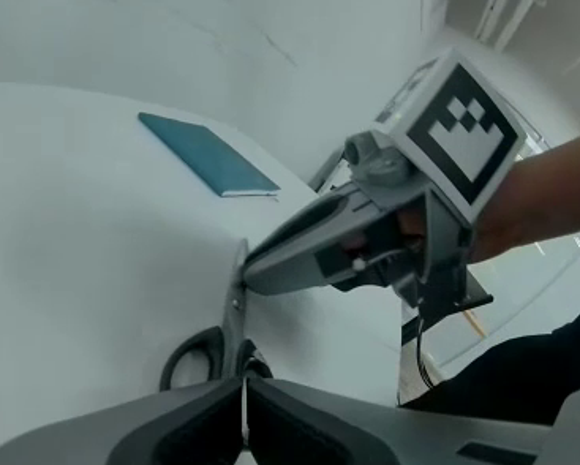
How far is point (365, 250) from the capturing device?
140 mm

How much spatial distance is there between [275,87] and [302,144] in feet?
2.029

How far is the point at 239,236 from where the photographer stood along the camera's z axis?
23.6 cm

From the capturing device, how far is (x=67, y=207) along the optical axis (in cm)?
12.3

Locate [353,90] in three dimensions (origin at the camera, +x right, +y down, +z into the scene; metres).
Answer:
(0.452, -0.962, 1.550)

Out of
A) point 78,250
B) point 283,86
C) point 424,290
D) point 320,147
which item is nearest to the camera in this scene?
point 78,250

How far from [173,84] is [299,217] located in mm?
690

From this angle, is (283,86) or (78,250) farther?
(283,86)

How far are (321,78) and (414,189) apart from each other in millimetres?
1333

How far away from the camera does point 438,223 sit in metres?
0.116

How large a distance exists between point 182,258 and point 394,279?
152 mm

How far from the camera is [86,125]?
213 mm

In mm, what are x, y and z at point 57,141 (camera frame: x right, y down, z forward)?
(-221, -99, 163)

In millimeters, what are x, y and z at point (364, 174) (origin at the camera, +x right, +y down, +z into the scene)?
(49, -38, 157)

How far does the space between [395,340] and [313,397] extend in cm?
26.1

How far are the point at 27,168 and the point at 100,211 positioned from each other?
3.11 inches

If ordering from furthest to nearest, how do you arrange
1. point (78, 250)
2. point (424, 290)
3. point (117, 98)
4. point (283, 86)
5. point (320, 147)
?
point (320, 147) > point (283, 86) > point (117, 98) > point (424, 290) > point (78, 250)

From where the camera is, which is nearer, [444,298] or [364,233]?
[364,233]

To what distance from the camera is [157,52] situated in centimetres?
49.9

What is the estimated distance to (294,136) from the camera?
143.6 centimetres

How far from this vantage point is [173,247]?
165 millimetres

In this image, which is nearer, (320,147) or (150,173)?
(150,173)

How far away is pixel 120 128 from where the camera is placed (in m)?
0.257
